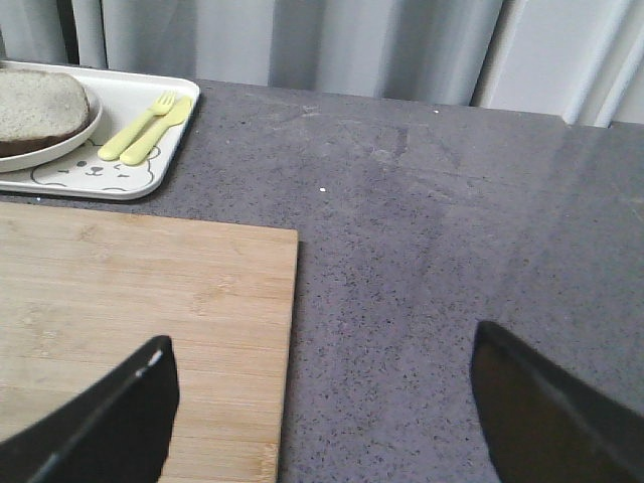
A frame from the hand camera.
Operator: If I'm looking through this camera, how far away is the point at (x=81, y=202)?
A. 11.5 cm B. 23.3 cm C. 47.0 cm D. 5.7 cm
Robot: C. 47.0 cm
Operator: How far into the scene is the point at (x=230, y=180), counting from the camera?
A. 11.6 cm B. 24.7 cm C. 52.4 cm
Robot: C. 52.4 cm
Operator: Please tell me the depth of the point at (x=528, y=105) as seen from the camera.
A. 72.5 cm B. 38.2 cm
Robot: A. 72.5 cm
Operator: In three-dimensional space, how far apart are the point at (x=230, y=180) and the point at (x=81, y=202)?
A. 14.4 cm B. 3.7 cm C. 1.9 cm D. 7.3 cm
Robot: A. 14.4 cm
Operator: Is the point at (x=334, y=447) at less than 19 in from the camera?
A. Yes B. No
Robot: A. Yes
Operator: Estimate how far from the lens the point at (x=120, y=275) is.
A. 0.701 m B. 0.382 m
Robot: B. 0.382 m
